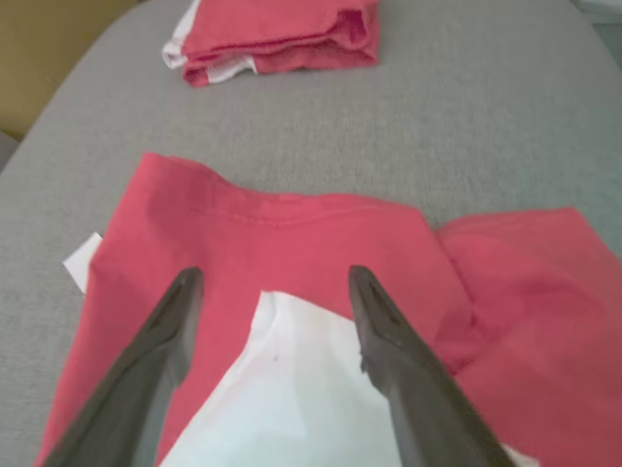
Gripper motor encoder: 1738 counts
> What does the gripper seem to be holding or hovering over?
Red and white fabric
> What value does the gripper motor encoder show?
1738 counts
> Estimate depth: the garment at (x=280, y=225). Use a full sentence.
The depth at the garment at (x=280, y=225) is 188 mm.
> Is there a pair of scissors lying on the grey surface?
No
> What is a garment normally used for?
It is worn to cover the body.
